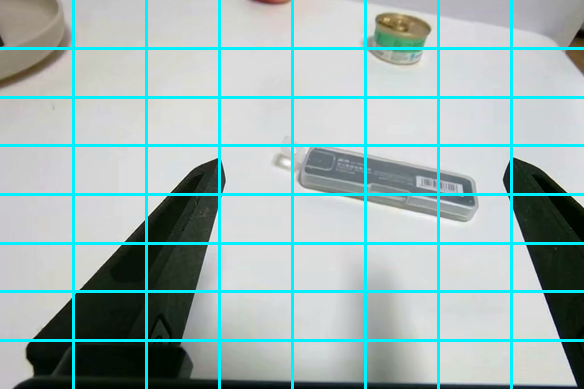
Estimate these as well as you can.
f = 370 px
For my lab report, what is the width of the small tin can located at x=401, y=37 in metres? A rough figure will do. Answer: roughly 0.06 m
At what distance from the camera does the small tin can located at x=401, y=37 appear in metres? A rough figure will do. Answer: About 0.42 m from the camera.
